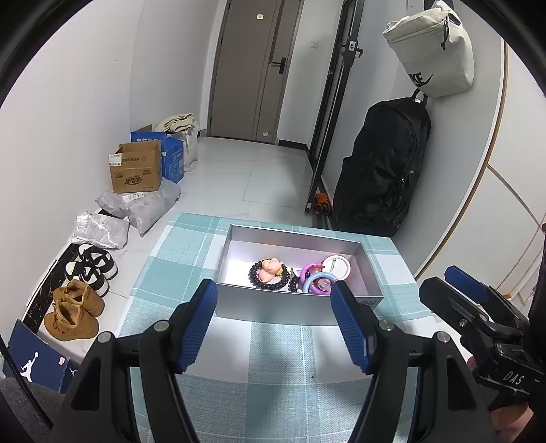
> From this vantage point, how far off is the point at (240, 108)?
about 2.10 m
> Could you check if the point at (191, 136) is closer to the camera than 0.5 m? Answer yes or no.
no
> What's the front-to-back distance from the point at (217, 397) to the point at (97, 270), relative to the camera?
about 0.41 m
> Estimate depth: the point at (270, 204).
about 1.26 m
> Where along the depth axis is the point at (191, 95), counting from the camera?
about 1.66 m
